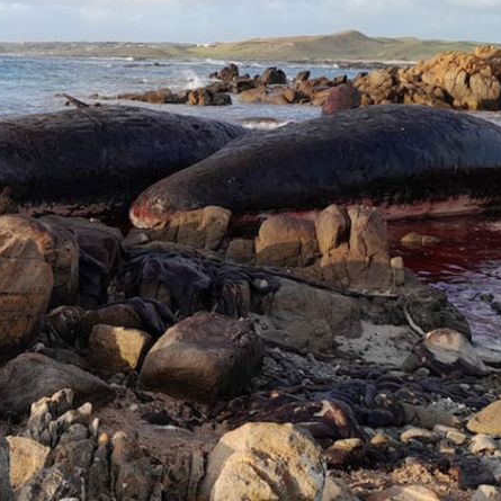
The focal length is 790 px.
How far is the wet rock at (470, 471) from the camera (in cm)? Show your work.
Opposite edges: (449, 473), (493, 473)
True size ≈ 16.7 cm
Size in pixels = 493 − 449 = 44 px
Distance from the camera = focal length × true size ÷ size in pixels = 790 × 16.7 ÷ 44 = 299.8 cm
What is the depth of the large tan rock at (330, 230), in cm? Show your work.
Opposite edges: (330, 205), (330, 252)
True size ≈ 34.8 cm
Size in pixels = 252 − 205 = 47 px
Distance from the camera = focal length × true size ÷ size in pixels = 790 × 34.8 ÷ 47 = 584.9 cm
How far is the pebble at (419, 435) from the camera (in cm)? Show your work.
Opposite edges: (399, 435), (438, 436)
True size ≈ 16.9 cm
Size in pixels = √((438 − 399)² + (436 − 435)²) = 39 px
Distance from the camera = focal length × true size ÷ size in pixels = 790 × 16.9 ÷ 39 = 342.3 cm
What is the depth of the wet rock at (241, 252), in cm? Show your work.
Opposite edges: (225, 250), (255, 250)
True size ≈ 22.8 cm
Size in pixels = 255 − 225 = 30 px
Distance from the camera = focal length × true size ÷ size in pixels = 790 × 22.8 ÷ 30 = 600.4 cm
